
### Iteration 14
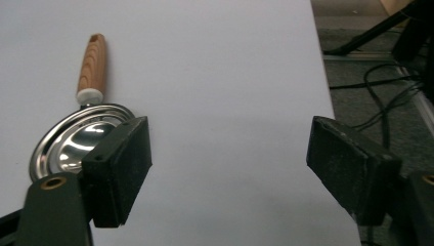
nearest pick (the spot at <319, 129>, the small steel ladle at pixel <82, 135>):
The spot at <319, 129>.
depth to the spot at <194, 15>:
279 millimetres.

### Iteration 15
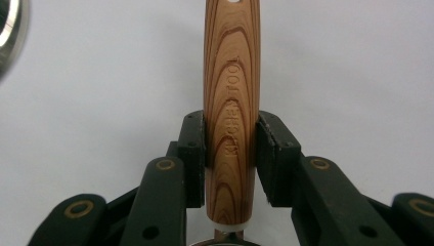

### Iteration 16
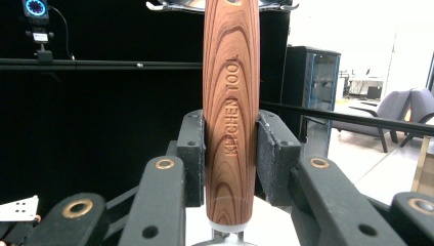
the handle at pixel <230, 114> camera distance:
95 millimetres.
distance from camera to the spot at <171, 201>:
56 millimetres.
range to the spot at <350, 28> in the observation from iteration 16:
3721 millimetres.
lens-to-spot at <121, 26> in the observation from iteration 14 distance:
288 millimetres.
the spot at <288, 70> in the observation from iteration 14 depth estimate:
194 millimetres.
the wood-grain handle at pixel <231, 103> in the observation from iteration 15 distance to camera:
90 millimetres.
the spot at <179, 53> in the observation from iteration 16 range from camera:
1206 millimetres.
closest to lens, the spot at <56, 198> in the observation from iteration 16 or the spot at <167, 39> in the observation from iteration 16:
The spot at <56, 198> in the observation from iteration 16.
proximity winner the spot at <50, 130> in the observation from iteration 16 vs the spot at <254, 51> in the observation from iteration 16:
The spot at <254, 51> in the observation from iteration 16.
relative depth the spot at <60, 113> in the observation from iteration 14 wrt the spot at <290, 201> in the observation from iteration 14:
68 millimetres.
